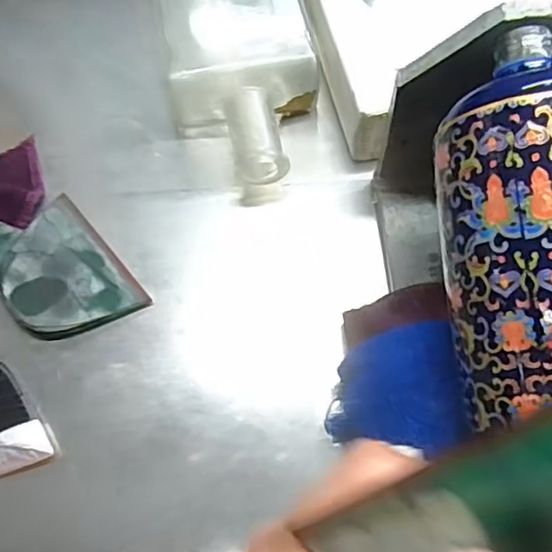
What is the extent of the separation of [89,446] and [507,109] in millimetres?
248

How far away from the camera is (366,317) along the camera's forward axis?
0.313m

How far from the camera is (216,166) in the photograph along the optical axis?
0.376 metres

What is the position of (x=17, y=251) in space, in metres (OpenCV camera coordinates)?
(-0.141, -0.014, 0.343)

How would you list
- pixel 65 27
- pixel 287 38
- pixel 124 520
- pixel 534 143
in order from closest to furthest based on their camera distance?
pixel 534 143 → pixel 124 520 → pixel 287 38 → pixel 65 27

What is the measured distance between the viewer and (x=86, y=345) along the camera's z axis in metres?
0.332

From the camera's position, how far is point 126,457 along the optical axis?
31.3cm

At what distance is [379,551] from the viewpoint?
0.144 m

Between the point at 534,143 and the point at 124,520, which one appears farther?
the point at 124,520

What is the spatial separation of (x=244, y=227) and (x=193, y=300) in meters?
0.054

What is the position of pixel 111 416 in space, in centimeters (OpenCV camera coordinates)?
(-8.3, 7.1, 32.1)

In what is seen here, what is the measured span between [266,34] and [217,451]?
0.232m

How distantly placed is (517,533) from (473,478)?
0.016 meters

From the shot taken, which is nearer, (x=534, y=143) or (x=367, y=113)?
(x=534, y=143)

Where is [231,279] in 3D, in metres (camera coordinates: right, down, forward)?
(-0.025, 0.002, 0.348)

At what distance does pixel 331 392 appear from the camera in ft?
1.040

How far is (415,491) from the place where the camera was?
140mm

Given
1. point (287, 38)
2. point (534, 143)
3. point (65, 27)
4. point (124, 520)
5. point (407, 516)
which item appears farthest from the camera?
point (65, 27)

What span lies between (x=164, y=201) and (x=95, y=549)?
18.3 cm

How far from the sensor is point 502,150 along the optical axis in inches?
8.45

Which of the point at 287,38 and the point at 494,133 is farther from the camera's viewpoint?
the point at 287,38

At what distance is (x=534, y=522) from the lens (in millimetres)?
135

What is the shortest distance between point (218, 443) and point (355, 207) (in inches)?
6.05
